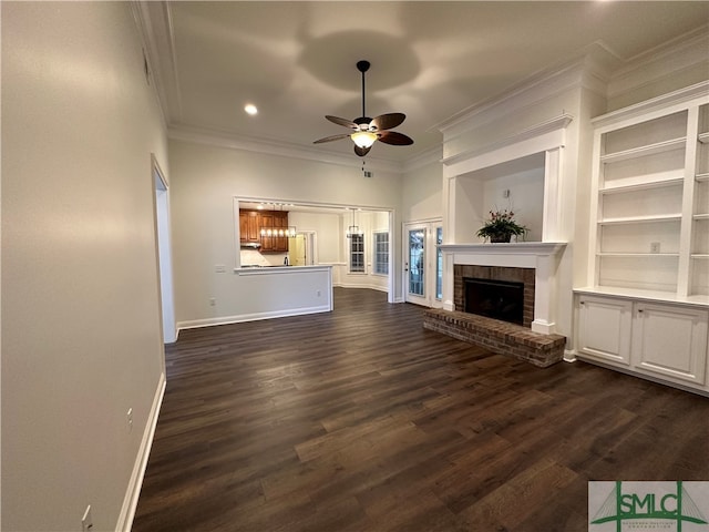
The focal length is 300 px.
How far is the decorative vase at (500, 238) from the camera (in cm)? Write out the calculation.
Opposite edges: (489, 238), (511, 238)
Real span ≈ 33.4 cm
Apparent span = 511 - 489 = 22 px
Distance from the camera = focal length * real span / apparent span = 300 * 33.4 / 22 = 455.5 cm
